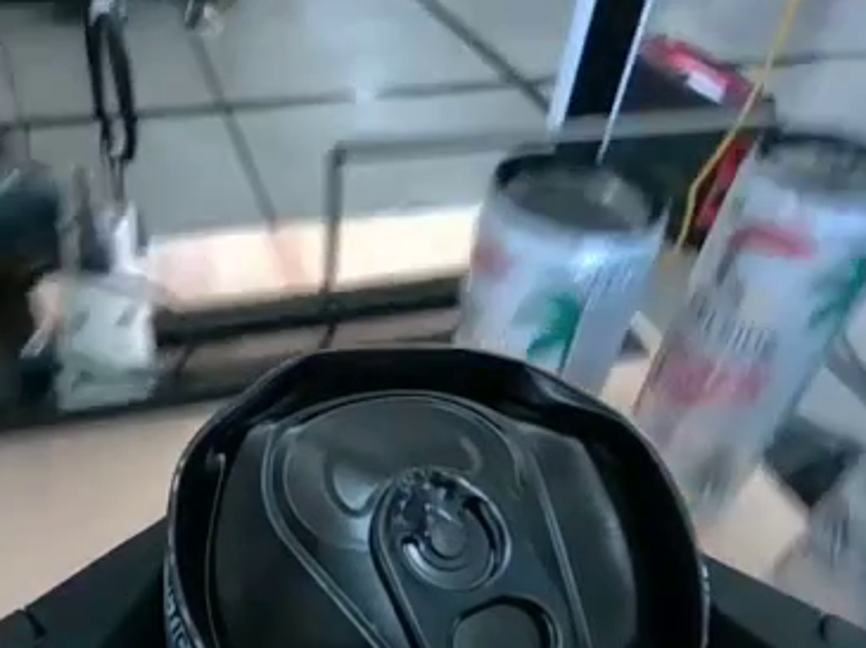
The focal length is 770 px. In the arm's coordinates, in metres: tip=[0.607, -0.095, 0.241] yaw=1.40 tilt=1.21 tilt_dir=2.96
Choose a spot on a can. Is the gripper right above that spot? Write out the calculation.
Can: at (826, 200)
Going straight down, the gripper lands at: (403, 550)
Offset right in the image ≈ 0.149 m
Offset up in the image ≈ 0.162 m
Image right, in the arm's axes = (cos(yaw), sin(yaw)) = (cos(1.40), sin(1.40)) = (0.170, 0.985)
Image up, in the arm's axes = (-sin(yaw), cos(yaw)) = (-0.985, 0.170)
Move = offset right × image right + offset up × image up = 0.149 × (0.170, 0.985) + 0.162 × (-0.985, 0.170) = (-0.134, 0.174) m
Target = tip + move = (0.607, -0.095) + (-0.134, 0.174) = (0.473, 0.079) m
Distance to move = √((-0.134)² + 0.174²) = 0.220 m
Lined up (within 0.02 m)? 0.220 ≥ 0.02, so no
